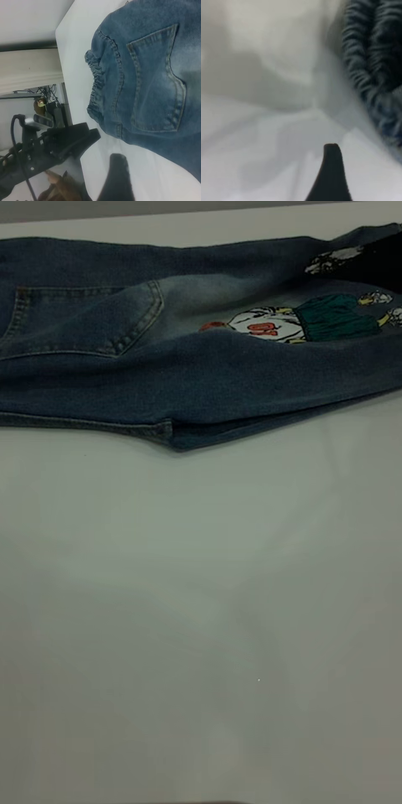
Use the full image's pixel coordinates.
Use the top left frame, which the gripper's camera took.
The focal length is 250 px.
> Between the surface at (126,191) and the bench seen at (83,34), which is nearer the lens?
The surface at (126,191)
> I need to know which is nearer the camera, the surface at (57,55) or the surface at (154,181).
The surface at (154,181)
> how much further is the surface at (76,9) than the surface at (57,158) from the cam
21.8 cm
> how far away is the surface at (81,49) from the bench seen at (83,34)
4.7 cm
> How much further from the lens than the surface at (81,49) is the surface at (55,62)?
27.4 cm
